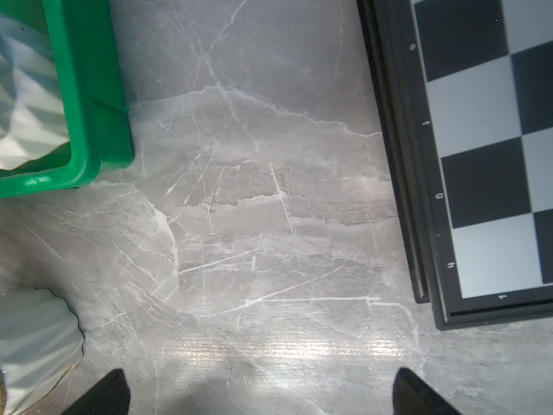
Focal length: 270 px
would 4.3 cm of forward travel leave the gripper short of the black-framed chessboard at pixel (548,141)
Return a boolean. true
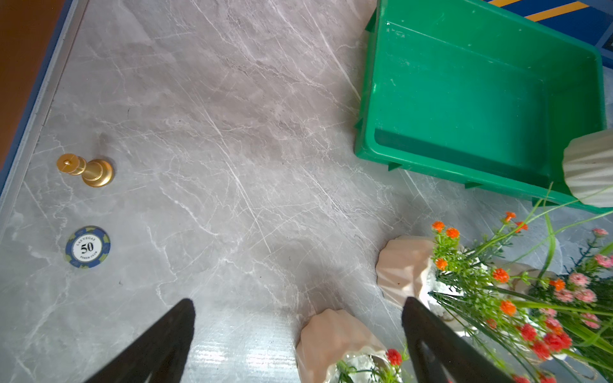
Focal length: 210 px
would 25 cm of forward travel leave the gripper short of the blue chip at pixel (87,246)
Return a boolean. false
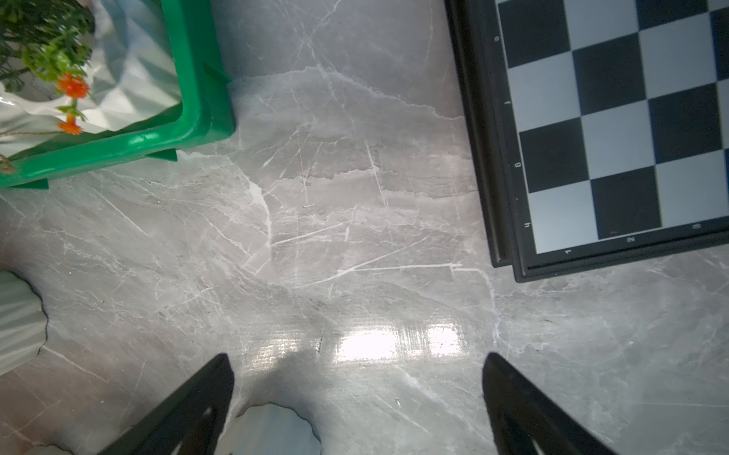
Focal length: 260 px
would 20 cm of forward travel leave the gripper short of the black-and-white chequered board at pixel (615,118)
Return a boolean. false
